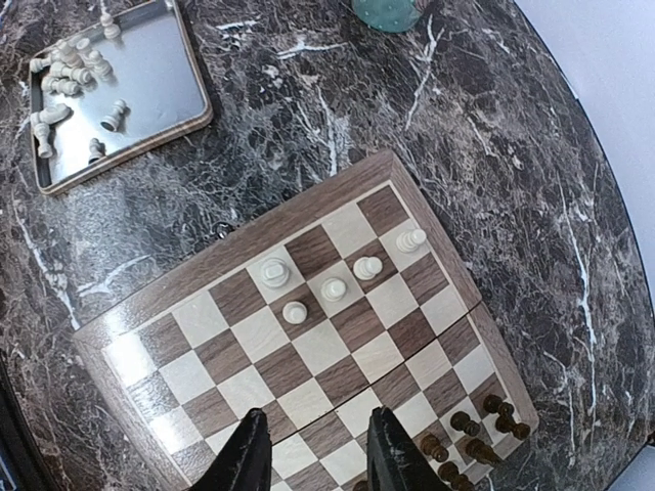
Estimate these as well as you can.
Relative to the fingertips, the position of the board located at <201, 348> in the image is higher.
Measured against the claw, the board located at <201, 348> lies left.
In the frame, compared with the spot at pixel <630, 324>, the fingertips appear lower.
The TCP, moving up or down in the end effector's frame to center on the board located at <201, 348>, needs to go 7.3 centimetres down.
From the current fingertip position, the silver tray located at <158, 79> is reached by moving 14.7 centimetres to the left, 10.7 centimetres up and 24.9 centimetres forward.
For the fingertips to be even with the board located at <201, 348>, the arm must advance 11.0 centimetres.
